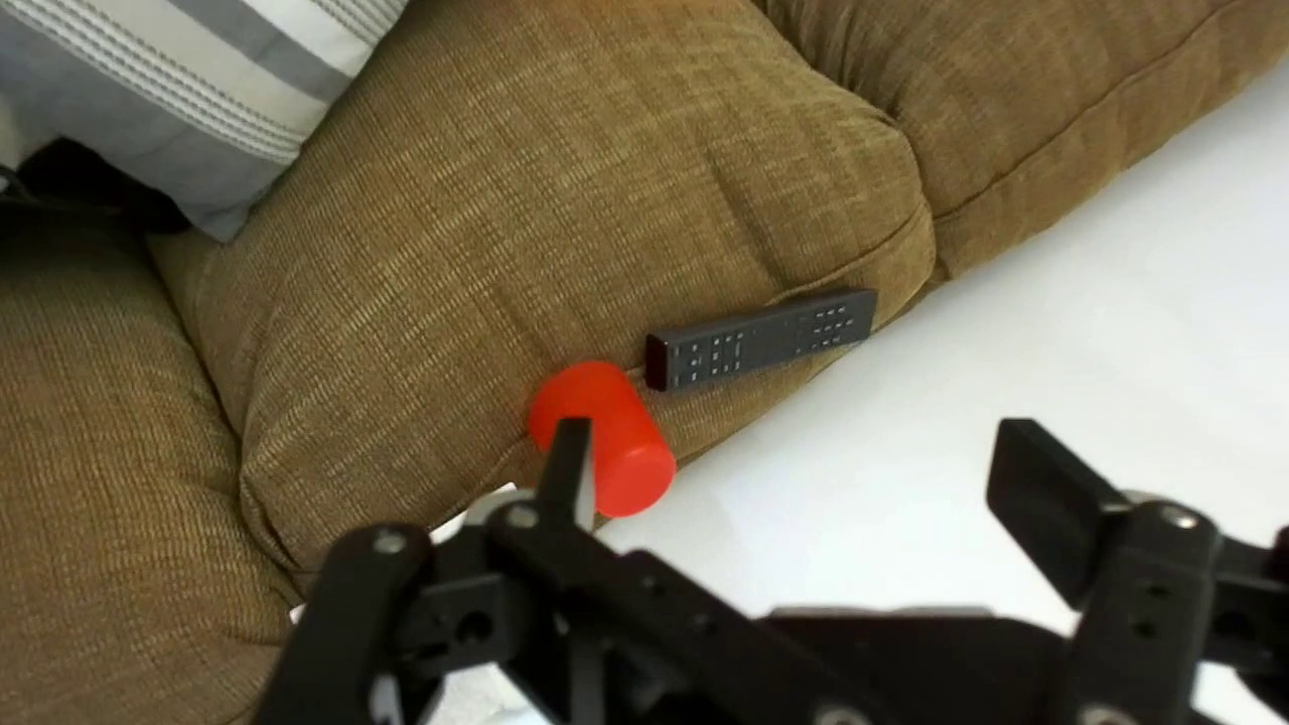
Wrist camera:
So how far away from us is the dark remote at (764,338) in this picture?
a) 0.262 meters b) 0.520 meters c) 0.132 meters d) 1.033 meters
b) 0.520 meters
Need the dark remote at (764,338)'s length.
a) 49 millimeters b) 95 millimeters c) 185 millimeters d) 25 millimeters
c) 185 millimeters
